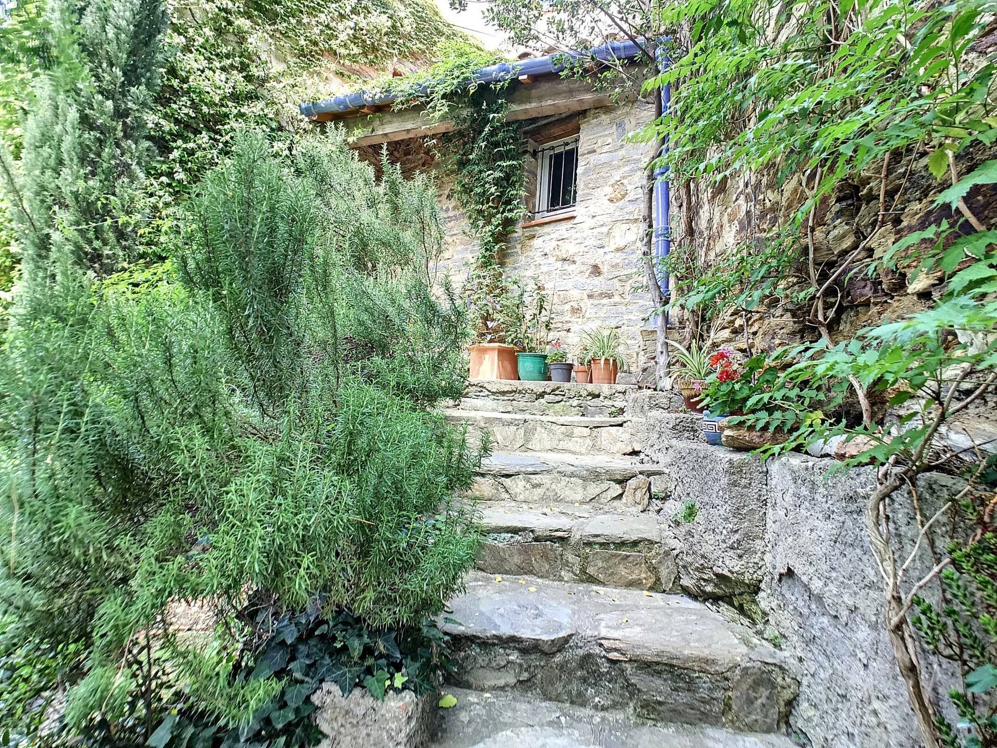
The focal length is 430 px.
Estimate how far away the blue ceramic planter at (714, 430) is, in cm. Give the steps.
Endpoints: (709, 412), (710, 444)
True size ≈ 13.6 cm
Apparent size = √((710 − 709)² + (444 − 412)²) = 32 px
Distance = focal length × true size ÷ apparent size = 430 × 13.6 ÷ 32 = 182.8 cm
